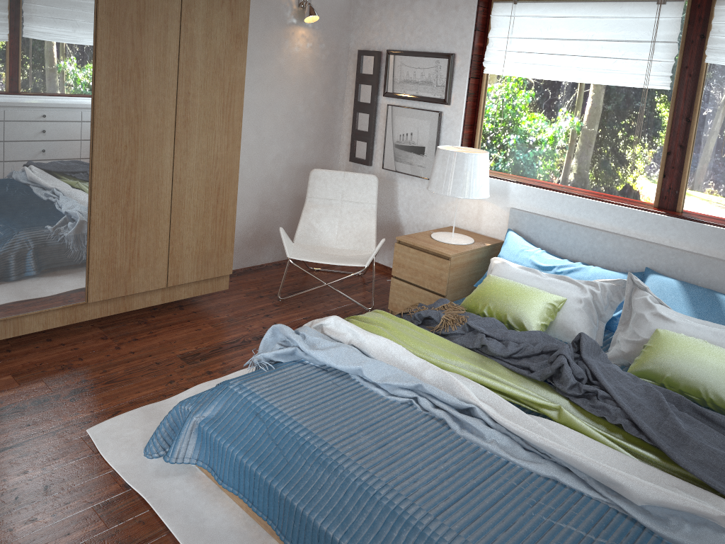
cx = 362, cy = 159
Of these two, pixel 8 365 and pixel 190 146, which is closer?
pixel 8 365

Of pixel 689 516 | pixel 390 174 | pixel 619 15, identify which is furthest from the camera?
pixel 390 174

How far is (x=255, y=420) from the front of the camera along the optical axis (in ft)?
7.21

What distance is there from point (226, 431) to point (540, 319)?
1621mm

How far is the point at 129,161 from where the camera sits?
3.21 metres

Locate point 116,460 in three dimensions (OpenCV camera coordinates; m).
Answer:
(-0.92, 1.12, 2.31)

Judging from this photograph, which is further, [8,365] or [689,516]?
[8,365]

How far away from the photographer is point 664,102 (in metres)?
3.51

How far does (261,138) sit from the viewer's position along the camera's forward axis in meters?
4.54

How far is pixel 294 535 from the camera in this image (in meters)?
1.88

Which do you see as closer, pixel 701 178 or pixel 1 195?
pixel 1 195

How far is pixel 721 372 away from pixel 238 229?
3.13 m

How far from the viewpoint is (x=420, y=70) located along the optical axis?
14.8 feet

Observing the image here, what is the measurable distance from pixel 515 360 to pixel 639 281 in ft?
3.01

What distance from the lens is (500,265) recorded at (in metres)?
3.56

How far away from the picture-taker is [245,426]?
7.19ft

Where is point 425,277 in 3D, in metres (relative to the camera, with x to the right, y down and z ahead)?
(0.38, 0.72, 3.77)

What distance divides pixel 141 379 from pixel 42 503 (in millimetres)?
855

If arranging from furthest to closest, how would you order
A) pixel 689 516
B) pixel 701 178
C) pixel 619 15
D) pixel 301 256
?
1. pixel 301 256
2. pixel 619 15
3. pixel 701 178
4. pixel 689 516

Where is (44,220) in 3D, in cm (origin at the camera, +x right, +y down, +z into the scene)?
(-152, 29, 296)

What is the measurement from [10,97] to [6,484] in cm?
157

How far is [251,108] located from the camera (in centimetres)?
443

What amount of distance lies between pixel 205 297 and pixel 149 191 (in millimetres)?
986
